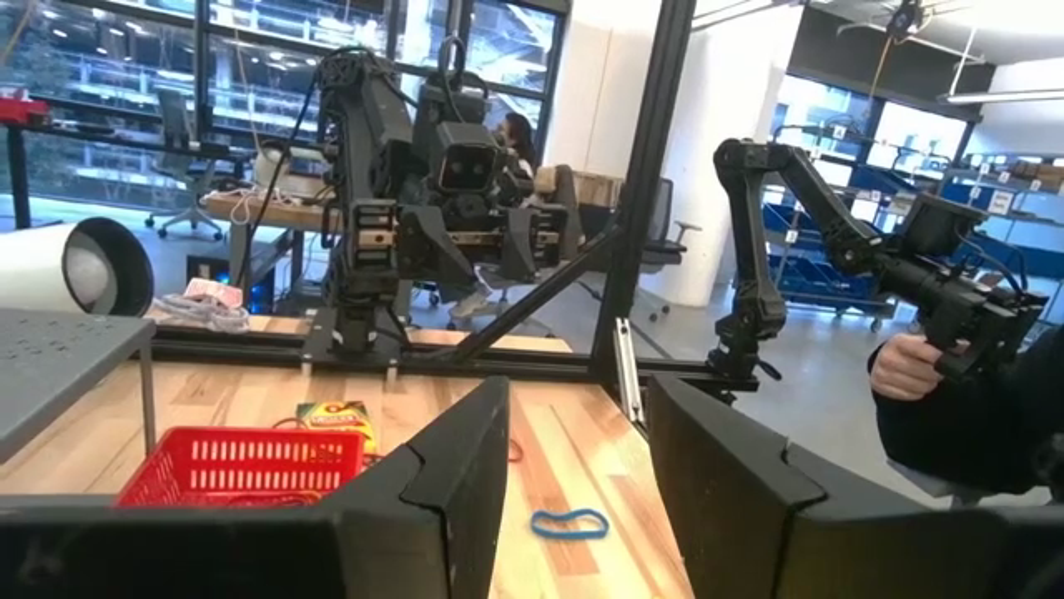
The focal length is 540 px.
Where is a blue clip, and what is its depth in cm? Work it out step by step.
Location: (567, 534)
Edges: (531, 524), (607, 524)
Apparent size = 607 - 531 = 76 px
Physical size ≈ 7.2 cm
Distance from the camera = focal length × physical size / apparent size = 540 × 7.2 / 76 = 51.2 cm
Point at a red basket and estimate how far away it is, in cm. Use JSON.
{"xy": [211, 466], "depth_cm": 44.1}
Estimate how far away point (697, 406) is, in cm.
8.8
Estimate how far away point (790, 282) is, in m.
4.636
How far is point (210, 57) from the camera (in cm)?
347.2
